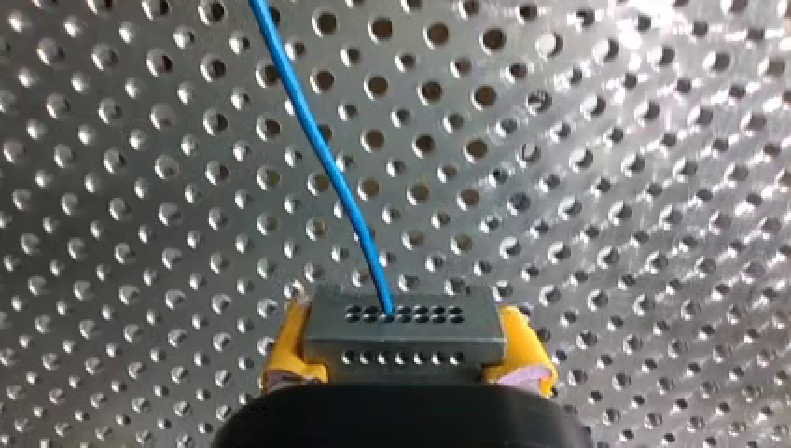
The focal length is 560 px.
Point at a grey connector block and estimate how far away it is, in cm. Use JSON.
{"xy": [426, 344], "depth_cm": 10.8}
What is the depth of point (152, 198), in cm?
22.4
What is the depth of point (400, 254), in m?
0.23
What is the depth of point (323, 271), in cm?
23.2
